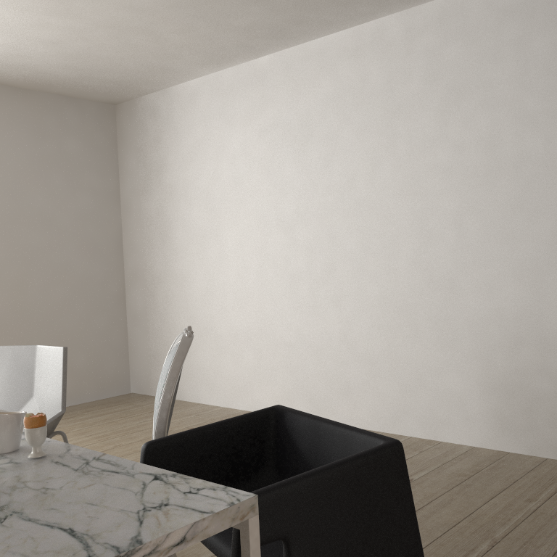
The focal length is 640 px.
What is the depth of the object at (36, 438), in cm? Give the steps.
Opposite edges: (34, 414), (36, 458)
Real size ≈ 10.4 cm
Apparent size = √((36 − 34)² + (458 − 414)²) = 44 px
Distance from the camera = focal length × real size / apparent size = 640 × 10.4 / 44 = 151.3 cm
